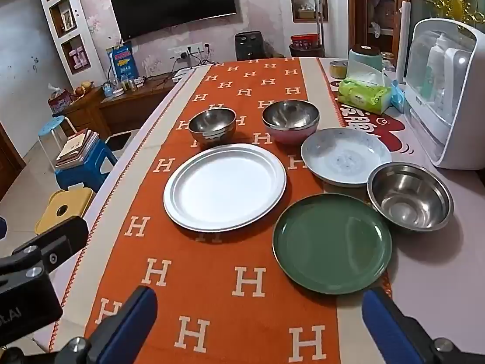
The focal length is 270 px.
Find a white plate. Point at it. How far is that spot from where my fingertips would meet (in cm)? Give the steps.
Where the fingertips would meet: at (262, 286), depth ≈ 12.9 cm
White plate: at (228, 187), depth ≈ 49.0 cm
Ahead = object depth - fingertip depth = 49.0 - 12.9 = 36.1 cm
Right of the fingertips ≈ -6.0 cm
Down from the fingertips ≈ -8.4 cm
Distance = sqrt(ahead^2 + right^2 + down^2) = sqrt(36.1^2 + (-6.0)^2 + (-8.4)^2) = 37.5 cm
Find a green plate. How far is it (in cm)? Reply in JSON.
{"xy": [332, 244], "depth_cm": 38.0}
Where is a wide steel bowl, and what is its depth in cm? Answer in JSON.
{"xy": [286, 113], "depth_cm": 55.7}
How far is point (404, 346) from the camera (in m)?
0.078
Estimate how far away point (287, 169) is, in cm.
51.0
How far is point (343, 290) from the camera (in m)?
0.321
